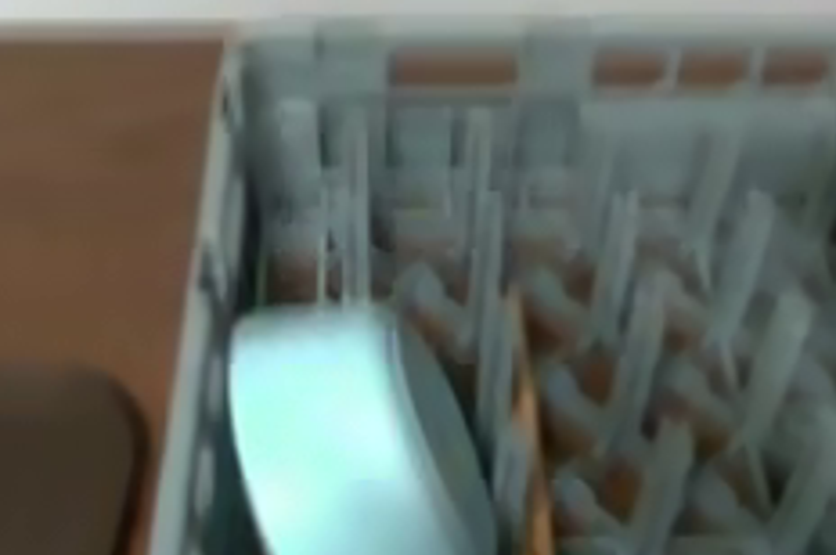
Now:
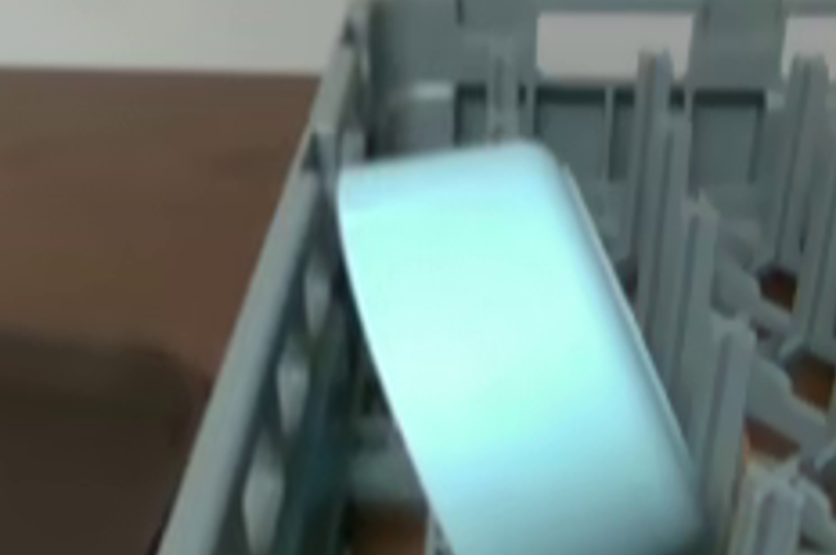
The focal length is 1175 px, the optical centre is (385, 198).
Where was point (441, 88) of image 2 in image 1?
[305, 104]
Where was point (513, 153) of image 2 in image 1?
[352, 321]
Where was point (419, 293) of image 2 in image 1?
[289, 466]
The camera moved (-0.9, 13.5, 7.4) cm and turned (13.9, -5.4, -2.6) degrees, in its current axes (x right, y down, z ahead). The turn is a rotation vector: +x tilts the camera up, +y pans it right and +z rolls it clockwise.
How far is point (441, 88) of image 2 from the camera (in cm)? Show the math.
Match in image 1: (305, 104)
Lens distortion: small
Without the rotation = (305, 104) rotated by (-13.9, 5.4, 2.6) degrees = (414, 390)
Shift in y = 390 − 88 = 302 px
Pixels from centre = 390 − 198 = 192 px
Depth = (focal length × move down − pixels from centre × move ahead) ÷ shift = (1175 × 13.5 − 192 × 7.4) ÷ 302 = (15862.5 − 1420.8) ÷ 302 = 14441.7 ÷ 302 = 47.8 cm
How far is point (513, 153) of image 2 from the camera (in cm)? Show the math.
Match in image 1: (352, 321)
Lens distortion: small
Without the rotation = (352, 321) rotated by (-13.9, 5.4, 2.6) degrees = (452, 624)
Shift in y = 624 − 153 = 471 px
Pixels from centre = 624 − 198 = 426 px
Depth = (focal length × move down − pixels from centre × move ahead) ÷ shift = (1175 × 13.5 − 426 × 7.4) ÷ 471 = (15862.5 − 3152.4) ÷ 471 = 12710.1 ÷ 471 = 27.0 cm
